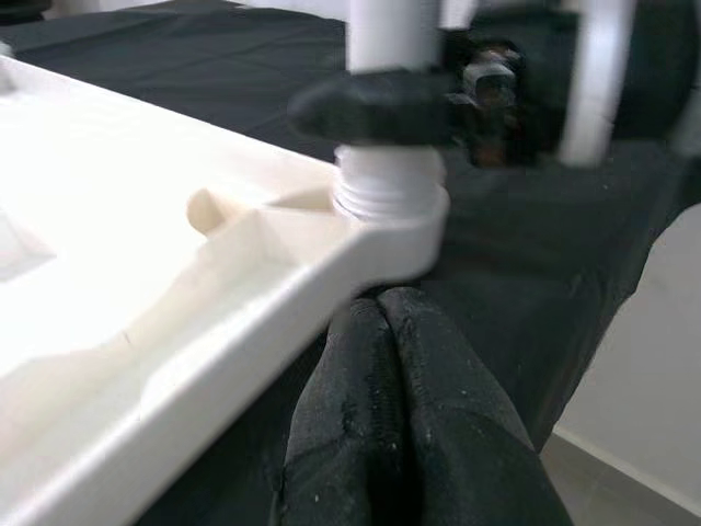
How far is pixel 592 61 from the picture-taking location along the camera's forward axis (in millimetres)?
130

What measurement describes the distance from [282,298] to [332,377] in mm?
96

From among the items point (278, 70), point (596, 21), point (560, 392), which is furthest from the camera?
point (278, 70)

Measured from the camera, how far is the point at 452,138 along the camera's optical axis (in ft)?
0.522

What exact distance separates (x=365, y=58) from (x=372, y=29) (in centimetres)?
1.0

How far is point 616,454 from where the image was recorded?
0.812m

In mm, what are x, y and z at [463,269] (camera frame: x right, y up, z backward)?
(59, -4, -241)

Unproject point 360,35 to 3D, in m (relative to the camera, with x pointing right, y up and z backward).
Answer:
(0.002, 0.079, -0.155)

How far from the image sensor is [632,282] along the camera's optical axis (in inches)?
10.25

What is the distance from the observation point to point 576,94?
5.29 inches

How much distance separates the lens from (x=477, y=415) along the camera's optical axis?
61 mm

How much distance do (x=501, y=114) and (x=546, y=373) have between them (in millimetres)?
117

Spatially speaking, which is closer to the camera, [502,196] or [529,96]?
[529,96]

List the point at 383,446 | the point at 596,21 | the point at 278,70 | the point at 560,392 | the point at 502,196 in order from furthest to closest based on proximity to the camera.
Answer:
1. the point at 278,70
2. the point at 502,196
3. the point at 560,392
4. the point at 596,21
5. the point at 383,446

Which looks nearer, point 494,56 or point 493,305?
point 494,56

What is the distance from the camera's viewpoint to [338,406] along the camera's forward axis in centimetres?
6.3

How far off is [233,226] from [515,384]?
0.478 ft

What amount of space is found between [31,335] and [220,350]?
0.140 metres

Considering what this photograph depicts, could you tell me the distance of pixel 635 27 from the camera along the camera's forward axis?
12.5cm

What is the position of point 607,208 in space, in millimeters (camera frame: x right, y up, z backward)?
(161, 34, -284)

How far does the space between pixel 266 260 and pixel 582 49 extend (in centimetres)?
16.1

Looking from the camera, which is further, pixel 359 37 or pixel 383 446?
pixel 359 37

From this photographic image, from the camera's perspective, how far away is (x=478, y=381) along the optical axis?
0.218ft
